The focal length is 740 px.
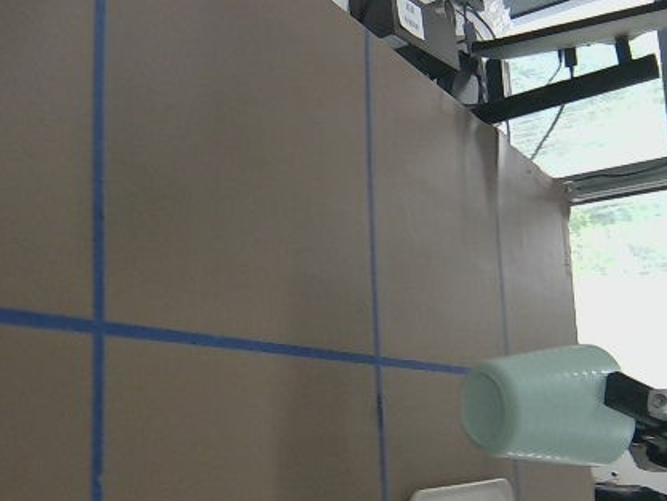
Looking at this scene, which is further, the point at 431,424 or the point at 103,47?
the point at 431,424

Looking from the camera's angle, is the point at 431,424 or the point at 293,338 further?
the point at 431,424

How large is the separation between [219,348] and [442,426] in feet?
1.41

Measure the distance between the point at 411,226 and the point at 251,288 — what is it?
338 mm

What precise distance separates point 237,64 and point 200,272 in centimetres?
20.7

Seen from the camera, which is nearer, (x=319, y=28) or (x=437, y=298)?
(x=319, y=28)

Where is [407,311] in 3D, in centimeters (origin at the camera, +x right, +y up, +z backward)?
(8.9, -7.4, -90.8)

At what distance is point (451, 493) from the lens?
36.74 inches

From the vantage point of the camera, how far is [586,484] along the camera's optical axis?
4.651 feet

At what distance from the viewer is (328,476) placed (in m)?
0.73

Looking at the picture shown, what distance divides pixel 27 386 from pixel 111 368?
6.9 centimetres

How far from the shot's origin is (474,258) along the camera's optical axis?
1.10 metres

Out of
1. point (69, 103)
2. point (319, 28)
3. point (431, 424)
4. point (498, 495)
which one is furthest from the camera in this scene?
point (498, 495)

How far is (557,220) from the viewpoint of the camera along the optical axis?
1.46 metres

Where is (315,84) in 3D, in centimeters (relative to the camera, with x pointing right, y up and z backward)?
(-1.9, 17.7, -80.4)

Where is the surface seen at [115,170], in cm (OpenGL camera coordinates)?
(-16.3, 6.0, -54.9)

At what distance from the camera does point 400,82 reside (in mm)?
977

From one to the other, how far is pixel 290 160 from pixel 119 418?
0.33 meters

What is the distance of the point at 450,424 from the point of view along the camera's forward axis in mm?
966

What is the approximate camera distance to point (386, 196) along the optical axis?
90.3 centimetres

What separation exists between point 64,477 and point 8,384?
0.247 ft

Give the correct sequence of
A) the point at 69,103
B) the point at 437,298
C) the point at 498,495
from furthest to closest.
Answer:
the point at 498,495 > the point at 437,298 > the point at 69,103

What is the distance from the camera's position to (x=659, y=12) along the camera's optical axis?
1039 millimetres
